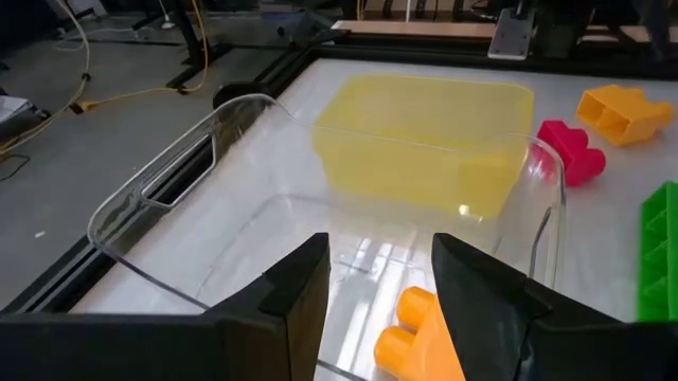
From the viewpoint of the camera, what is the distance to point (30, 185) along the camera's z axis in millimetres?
2100

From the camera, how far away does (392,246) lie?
11.74 inches

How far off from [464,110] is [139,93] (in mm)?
3124

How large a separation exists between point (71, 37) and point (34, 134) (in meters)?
2.365

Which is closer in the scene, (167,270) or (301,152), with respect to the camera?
(167,270)

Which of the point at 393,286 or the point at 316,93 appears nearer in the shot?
the point at 393,286

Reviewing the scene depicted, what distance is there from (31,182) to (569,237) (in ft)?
9.265

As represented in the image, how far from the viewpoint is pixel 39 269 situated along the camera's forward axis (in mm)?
1598

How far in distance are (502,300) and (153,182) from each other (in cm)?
25.3

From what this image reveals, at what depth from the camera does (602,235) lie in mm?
277

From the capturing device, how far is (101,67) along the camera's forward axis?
3.329 meters

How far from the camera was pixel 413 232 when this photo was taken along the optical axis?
1.000 ft

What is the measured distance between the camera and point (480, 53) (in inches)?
19.45

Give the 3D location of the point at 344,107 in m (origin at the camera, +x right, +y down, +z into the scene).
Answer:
(0.003, -0.092, 0.366)

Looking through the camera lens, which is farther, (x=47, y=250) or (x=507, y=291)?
(x=47, y=250)

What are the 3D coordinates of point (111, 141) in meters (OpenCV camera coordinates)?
(-1.584, -0.361, 2.338)

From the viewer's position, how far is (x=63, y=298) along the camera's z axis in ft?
0.949

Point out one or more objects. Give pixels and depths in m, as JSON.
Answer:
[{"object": "orange block", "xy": [416, 328], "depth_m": 0.221}]
